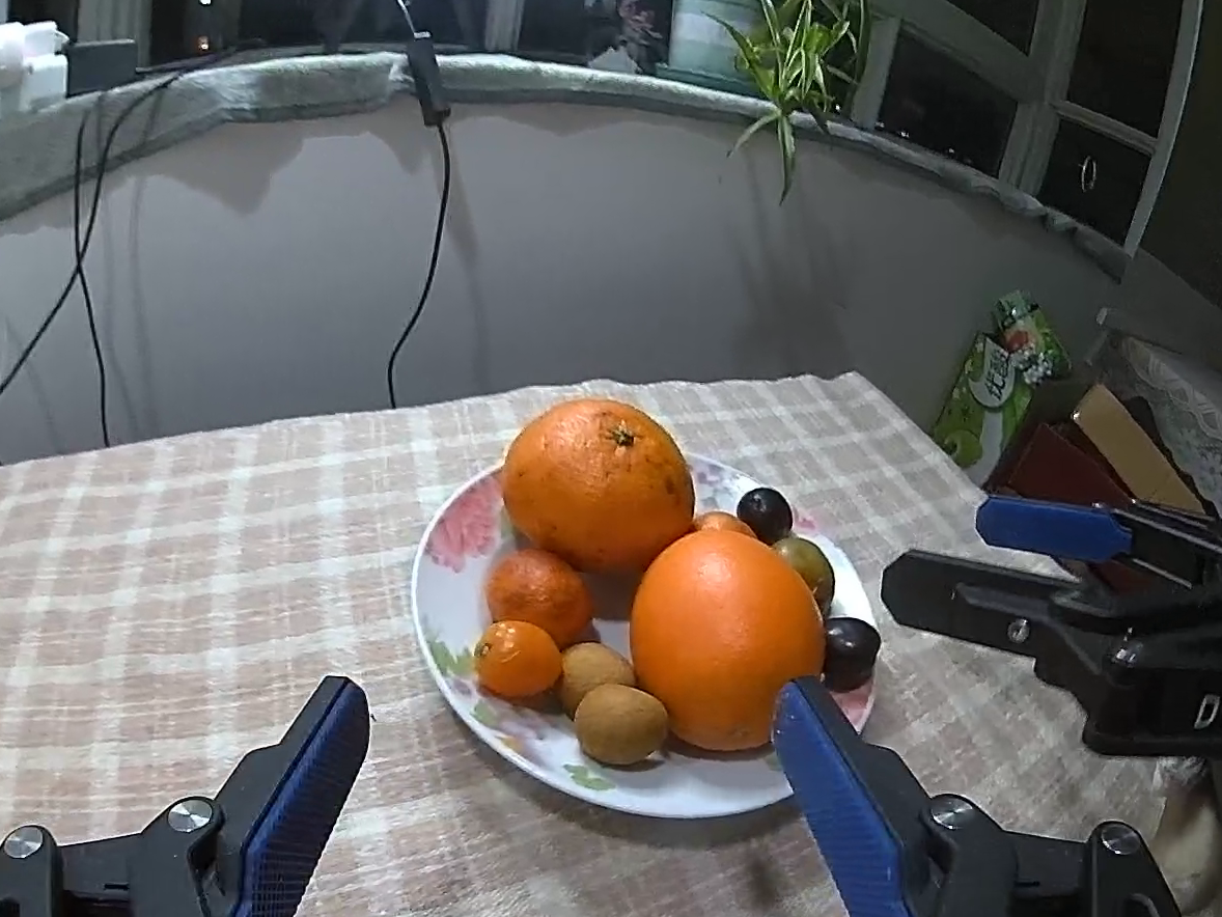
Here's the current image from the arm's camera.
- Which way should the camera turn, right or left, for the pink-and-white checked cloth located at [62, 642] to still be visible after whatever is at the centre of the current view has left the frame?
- Left.
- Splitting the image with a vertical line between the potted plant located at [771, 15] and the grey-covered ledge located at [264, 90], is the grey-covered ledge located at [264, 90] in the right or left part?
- Left.
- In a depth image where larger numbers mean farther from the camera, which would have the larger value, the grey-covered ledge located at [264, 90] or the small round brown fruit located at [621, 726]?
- The grey-covered ledge.
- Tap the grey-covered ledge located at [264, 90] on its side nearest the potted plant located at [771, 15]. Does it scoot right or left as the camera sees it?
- Left.
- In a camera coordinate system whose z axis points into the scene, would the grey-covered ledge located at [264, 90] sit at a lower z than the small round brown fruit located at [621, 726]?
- No.
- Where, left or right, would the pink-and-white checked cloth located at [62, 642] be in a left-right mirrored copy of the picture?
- Right.
